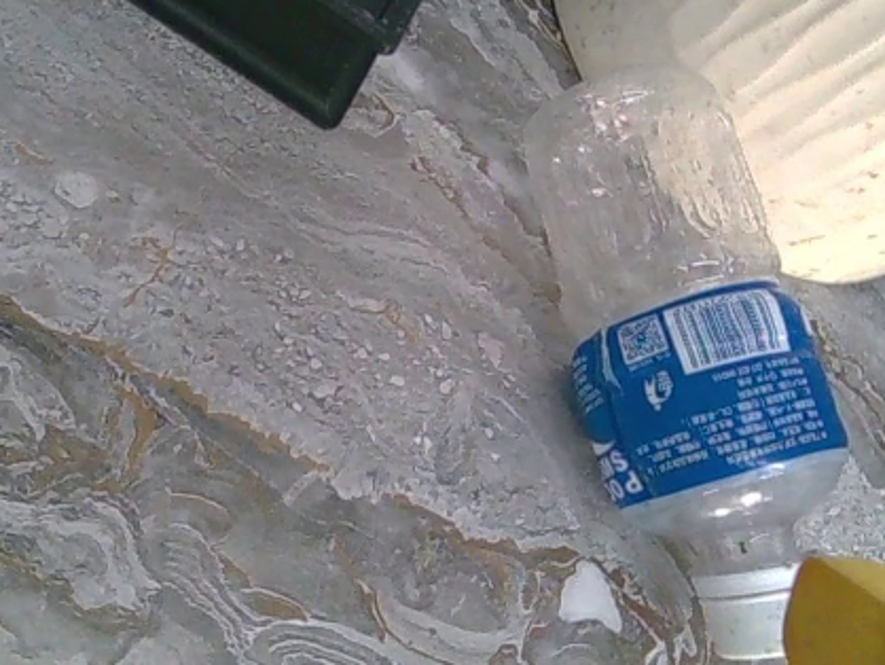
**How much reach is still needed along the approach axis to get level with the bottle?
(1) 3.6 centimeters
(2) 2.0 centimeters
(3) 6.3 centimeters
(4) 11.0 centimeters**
(4)

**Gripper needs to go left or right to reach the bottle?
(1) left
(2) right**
(2)

